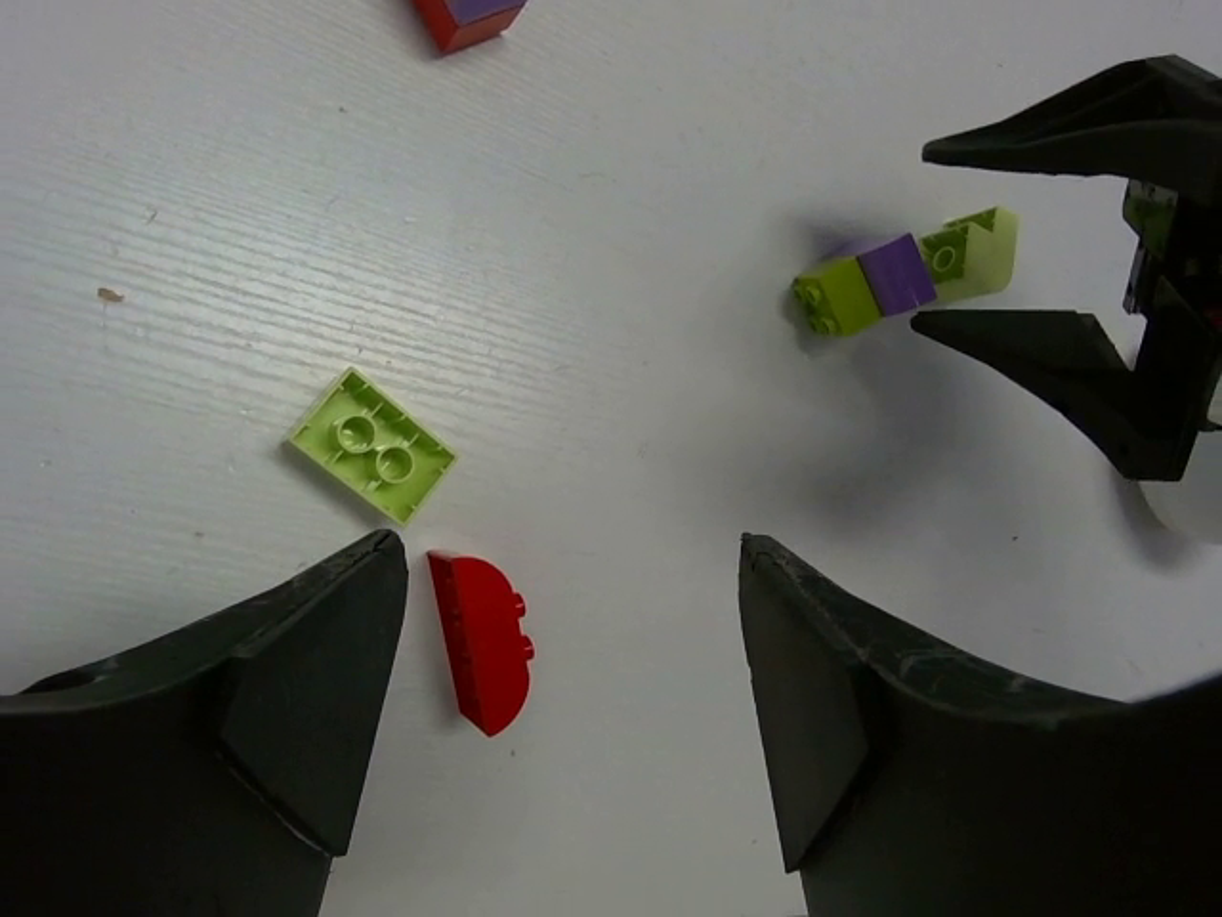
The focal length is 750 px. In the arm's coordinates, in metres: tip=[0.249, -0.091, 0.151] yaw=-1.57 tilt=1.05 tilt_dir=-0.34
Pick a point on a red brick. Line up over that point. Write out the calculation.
Red brick: pixel (480, 640)
Going straight down, the gripper lands at: (387, 533)
Gap right in the image ≈ 0.025 m
Gap up in the image ≈ -0.036 m
Image right, in the arm's axes = (cos(yaw), sin(yaw)) = (cos(-1.57), sin(-1.57)) = (0.001, -1.000)
Image up, in the arm's axes = (-sin(yaw), cos(yaw)) = (1.000, 0.001)
Move = gap right × image right + gap up × image up = 0.025 × (0.001, -1.000) + (-0.036) × (1.000, 0.001) = (-0.036, -0.025) m
New position = tip + move = (0.249, -0.091) + (-0.036, -0.025) = (0.213, -0.116) m
Distance to move = √((-0.036)² + (-0.025)²) = 0.044 m
Lined up before moving (within 0.02 m)? 0.044 ≥ 0.02, so no
